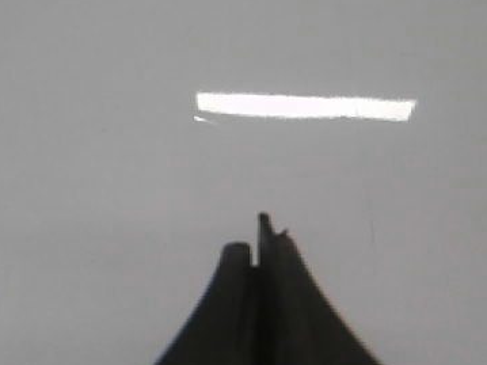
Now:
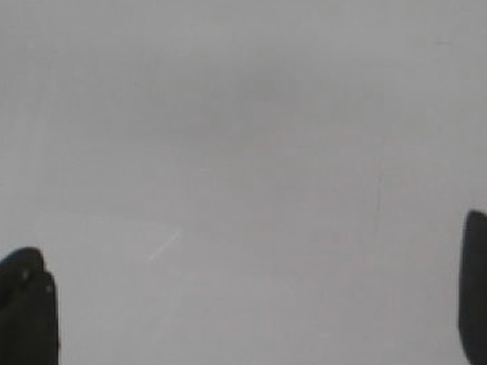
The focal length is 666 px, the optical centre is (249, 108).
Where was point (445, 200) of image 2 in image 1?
[442, 222]
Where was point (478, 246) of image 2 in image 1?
on the gripper
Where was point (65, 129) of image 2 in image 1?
[27, 186]
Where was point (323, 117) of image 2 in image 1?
[299, 142]
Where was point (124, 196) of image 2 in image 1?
[92, 258]
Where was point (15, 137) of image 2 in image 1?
out of view
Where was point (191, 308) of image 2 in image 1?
out of view
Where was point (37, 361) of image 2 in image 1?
on the gripper
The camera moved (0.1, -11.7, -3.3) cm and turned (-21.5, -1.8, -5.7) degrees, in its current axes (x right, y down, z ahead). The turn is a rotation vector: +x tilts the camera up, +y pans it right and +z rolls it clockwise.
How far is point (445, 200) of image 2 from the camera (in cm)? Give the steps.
In image 1: (442, 222)
Lens distortion: small
With the camera's turn undone = (442, 222) rotated by (21.5, 1.8, 5.7) degrees = (466, -11)
Shift in y = -11 − 200 = -211 px
Pixels from centre = -11 − 108 = -119 px
Depth = (focal length × move down − pixels from centre × move ahead) ÷ shift = (666 × (-11.7) − (-119) × (-3.3)) ÷ (-211) = (-7792.2 − 392.7) ÷ (-211) = -8184.9 ÷ (-211) = 38.8 cm
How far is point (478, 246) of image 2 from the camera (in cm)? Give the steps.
In image 1: it moves with the camera, so can't triangulate
Estimated depth ≈ 11.0 cm
